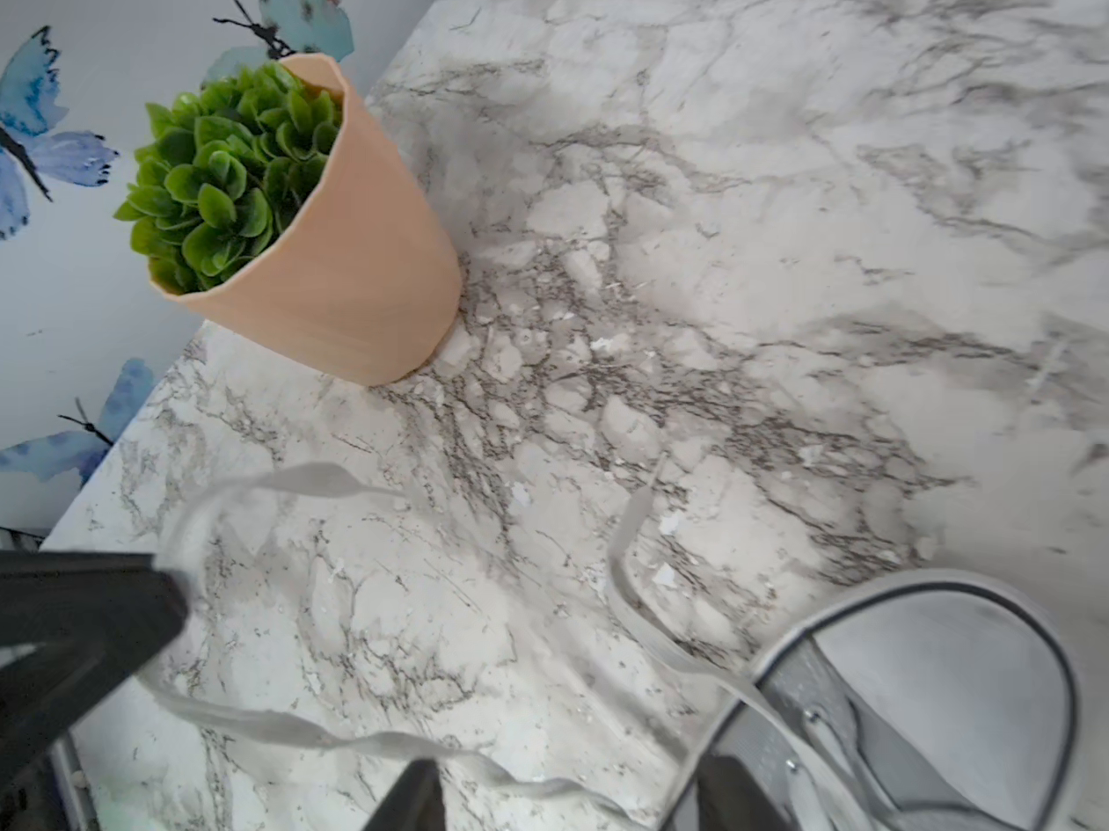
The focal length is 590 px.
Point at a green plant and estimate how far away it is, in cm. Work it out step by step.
Pixel: (232, 159)
Edges: (155, 283), (276, 64)
Size in the image = √((276 - 155)² + (283 - 64)²) = 250 px
Physical size ≈ 12.3 cm
Depth = focal length × physical size / size in the image = 590 × 12.3 / 250 = 29.0 cm
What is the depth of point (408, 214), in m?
0.311
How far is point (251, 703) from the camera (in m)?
0.341
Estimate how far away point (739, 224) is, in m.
0.309
